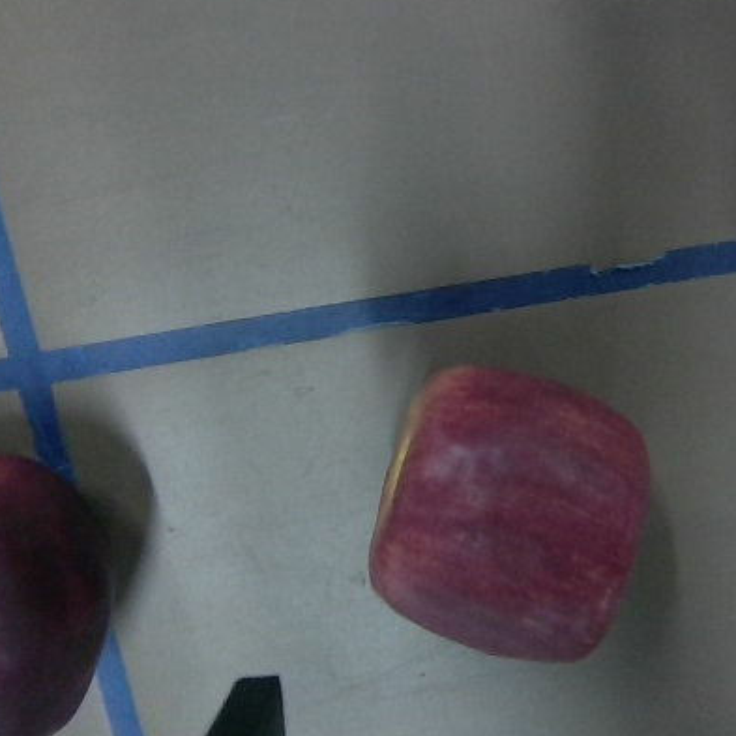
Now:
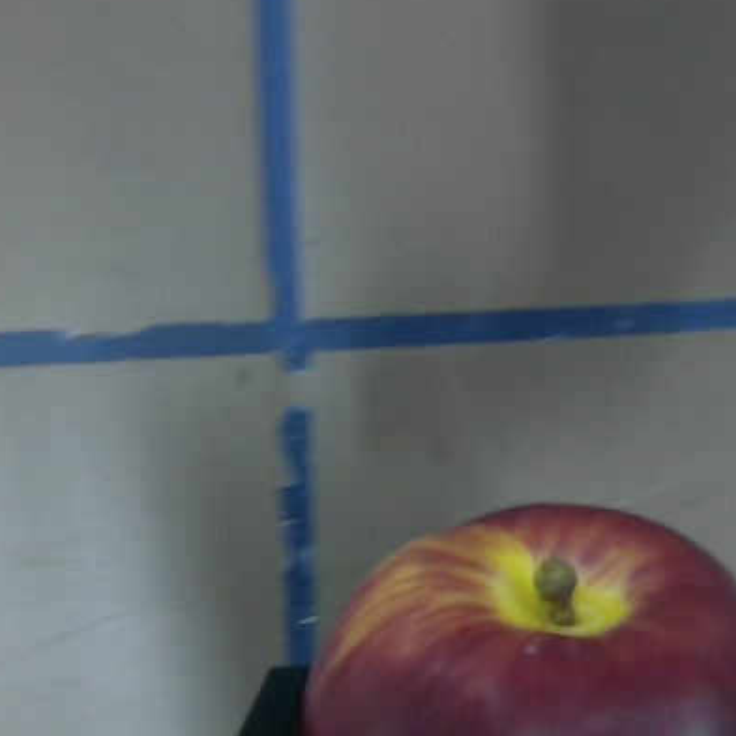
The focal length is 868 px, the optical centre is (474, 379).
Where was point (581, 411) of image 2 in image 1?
out of view
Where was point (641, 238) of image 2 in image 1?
out of view
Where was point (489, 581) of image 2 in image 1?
moved
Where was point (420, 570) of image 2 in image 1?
moved
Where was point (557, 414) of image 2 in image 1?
out of view
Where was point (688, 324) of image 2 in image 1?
out of view
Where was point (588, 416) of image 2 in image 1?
out of view
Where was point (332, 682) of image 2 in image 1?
on the gripper
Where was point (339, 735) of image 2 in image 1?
on the gripper
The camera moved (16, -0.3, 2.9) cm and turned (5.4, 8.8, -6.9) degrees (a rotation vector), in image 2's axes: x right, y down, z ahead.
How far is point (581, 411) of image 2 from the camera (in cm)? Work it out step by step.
In image 1: out of view, so can't triangulate
Depth ≈ 27.4 cm
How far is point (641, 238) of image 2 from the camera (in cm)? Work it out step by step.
In image 1: out of view, so can't triangulate
Depth ≈ 26.8 cm
